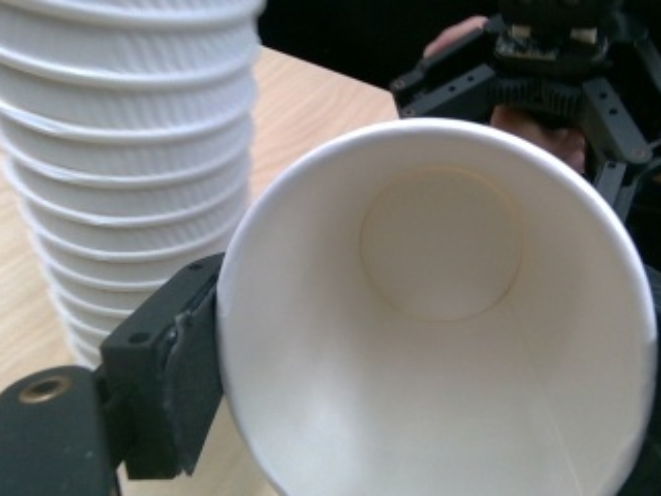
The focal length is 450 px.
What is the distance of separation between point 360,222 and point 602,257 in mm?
61

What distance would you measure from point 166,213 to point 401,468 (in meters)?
0.10

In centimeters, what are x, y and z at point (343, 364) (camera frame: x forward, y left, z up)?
(10.2, -0.3, -2.7)

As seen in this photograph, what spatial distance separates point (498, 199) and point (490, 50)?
0.470ft

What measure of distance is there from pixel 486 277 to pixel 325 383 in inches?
2.18

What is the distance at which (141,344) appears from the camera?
0.07 meters

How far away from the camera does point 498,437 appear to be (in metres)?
0.09

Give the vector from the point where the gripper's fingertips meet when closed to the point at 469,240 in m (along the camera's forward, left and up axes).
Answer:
(0.005, -0.018, 0.009)

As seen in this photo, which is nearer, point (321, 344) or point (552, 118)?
point (321, 344)

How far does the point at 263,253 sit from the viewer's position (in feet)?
0.27

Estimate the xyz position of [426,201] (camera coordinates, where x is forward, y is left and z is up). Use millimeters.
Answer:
(114, -25, 12)

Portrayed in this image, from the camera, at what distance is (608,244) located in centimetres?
6.6

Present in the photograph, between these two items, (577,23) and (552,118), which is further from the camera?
(552,118)

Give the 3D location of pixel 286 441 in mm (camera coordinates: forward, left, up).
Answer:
(84, 8, -36)

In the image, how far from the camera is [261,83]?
1.618ft

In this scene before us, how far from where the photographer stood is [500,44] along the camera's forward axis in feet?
0.68

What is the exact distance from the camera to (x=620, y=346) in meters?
0.07

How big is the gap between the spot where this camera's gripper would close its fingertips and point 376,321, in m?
0.02

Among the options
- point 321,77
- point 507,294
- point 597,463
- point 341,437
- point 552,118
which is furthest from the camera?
point 321,77

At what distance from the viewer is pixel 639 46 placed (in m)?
0.18

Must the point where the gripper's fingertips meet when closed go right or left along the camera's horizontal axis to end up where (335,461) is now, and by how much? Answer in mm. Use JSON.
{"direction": "left", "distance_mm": 18}

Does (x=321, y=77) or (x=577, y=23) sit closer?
(x=577, y=23)

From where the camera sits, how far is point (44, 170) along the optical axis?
13.2cm

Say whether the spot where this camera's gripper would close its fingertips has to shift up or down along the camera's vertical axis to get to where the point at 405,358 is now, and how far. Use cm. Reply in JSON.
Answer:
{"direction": "down", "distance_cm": 2.1}

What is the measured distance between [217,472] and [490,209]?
16.1 centimetres

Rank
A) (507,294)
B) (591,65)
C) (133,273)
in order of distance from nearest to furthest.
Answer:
(507,294), (133,273), (591,65)

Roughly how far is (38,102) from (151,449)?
9.8 cm
